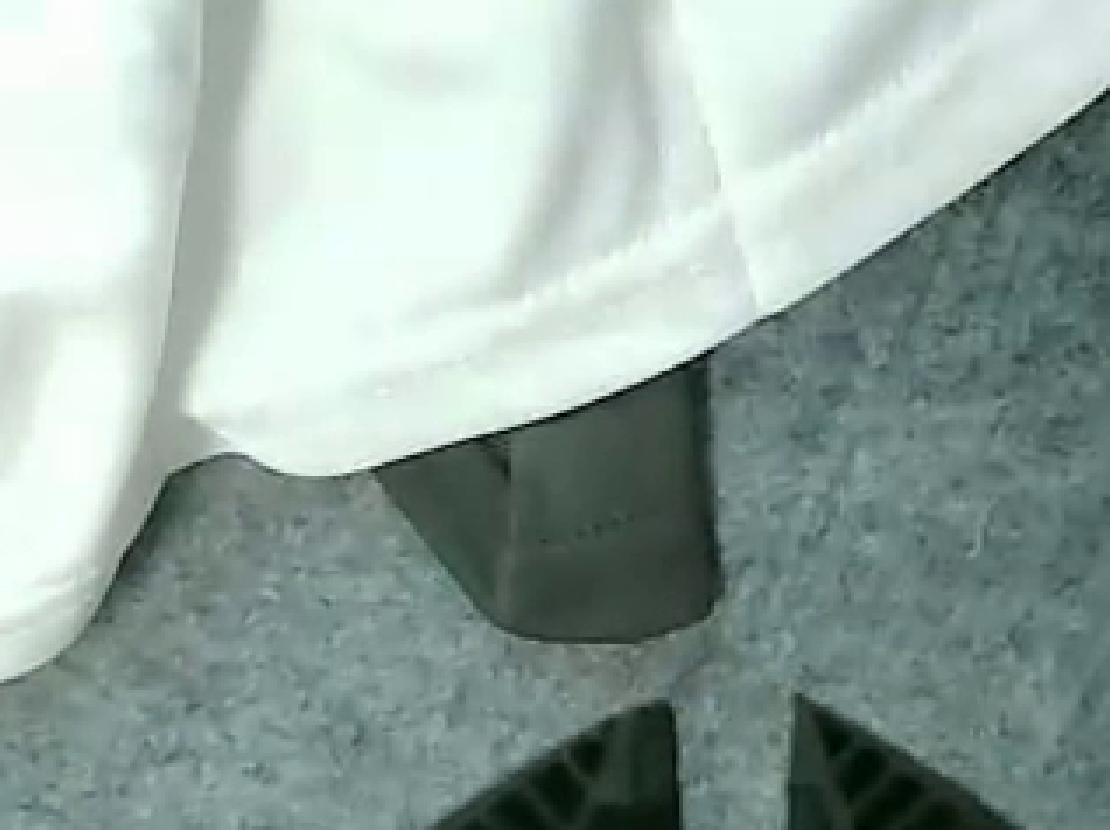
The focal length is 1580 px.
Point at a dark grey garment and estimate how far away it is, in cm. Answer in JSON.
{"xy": [576, 523], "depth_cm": 22.4}
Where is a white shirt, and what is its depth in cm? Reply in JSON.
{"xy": [180, 64], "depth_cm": 18.5}
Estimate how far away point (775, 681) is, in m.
0.239
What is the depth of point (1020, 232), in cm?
22.4
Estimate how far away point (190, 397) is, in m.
0.215
